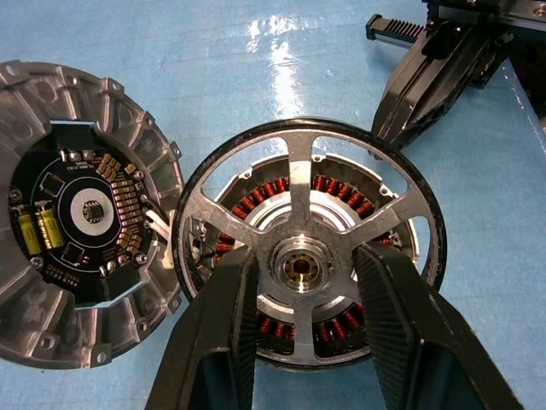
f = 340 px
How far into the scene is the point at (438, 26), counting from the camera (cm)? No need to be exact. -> ~16 centimetres
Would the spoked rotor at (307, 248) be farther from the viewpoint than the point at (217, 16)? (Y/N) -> N
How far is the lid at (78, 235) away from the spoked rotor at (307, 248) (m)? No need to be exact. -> ~0.07 metres
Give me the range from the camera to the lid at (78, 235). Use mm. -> ~107 millimetres
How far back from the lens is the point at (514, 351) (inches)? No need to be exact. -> ~6 inches
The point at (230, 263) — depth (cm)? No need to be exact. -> ~8 centimetres
